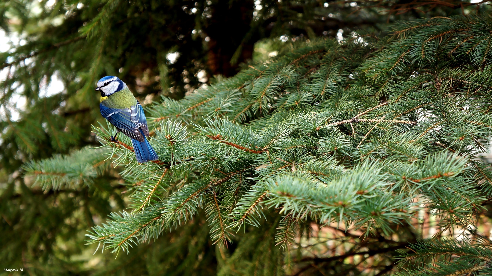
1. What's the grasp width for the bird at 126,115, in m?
0.042 m
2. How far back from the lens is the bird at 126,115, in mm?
400 mm
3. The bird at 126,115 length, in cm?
11.3 cm
